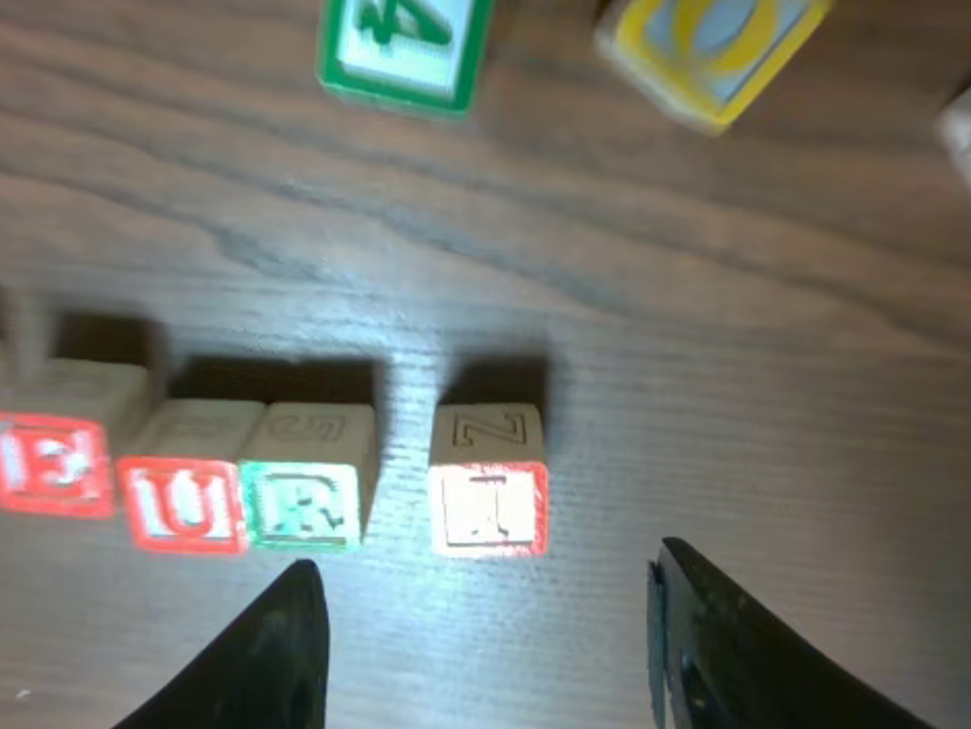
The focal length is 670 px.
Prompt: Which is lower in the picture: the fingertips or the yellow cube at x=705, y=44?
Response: the fingertips

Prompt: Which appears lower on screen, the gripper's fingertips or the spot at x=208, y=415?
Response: the gripper's fingertips

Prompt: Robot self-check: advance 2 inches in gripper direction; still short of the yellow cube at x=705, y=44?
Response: yes

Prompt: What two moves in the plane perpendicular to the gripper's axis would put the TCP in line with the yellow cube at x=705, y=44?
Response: right 0.044 meters and up 0.073 meters

